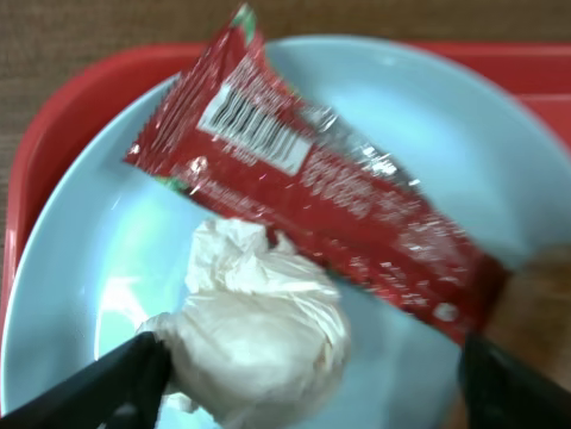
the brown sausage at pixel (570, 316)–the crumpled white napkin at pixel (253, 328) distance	0.085m
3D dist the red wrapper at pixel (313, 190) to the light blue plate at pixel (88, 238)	0.071m
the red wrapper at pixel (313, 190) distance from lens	0.114m
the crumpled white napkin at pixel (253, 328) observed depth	0.092m
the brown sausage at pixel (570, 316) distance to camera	0.098m
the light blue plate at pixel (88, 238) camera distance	0.123m
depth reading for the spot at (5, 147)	0.145m
